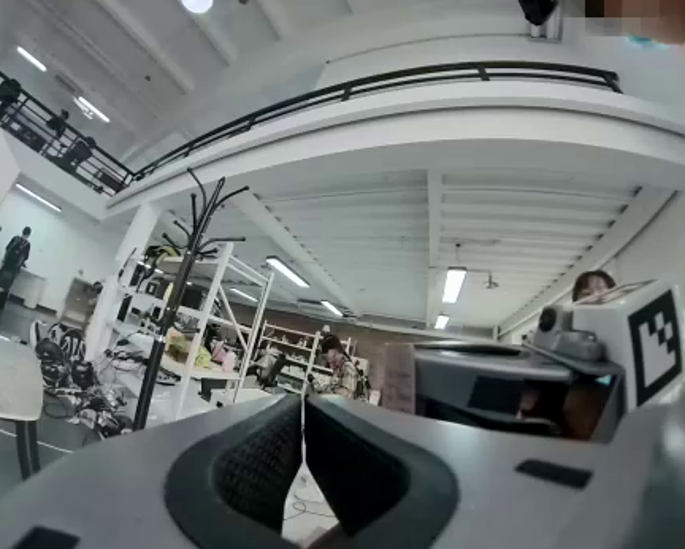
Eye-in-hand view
[INFO] the coat rack seen at 176,286 camera distance: 0.83 m
[INFO] lens-to-point 390,257 distance: 3.60 m
[INFO] point 259,122 depth from viewpoint: 2.50 m
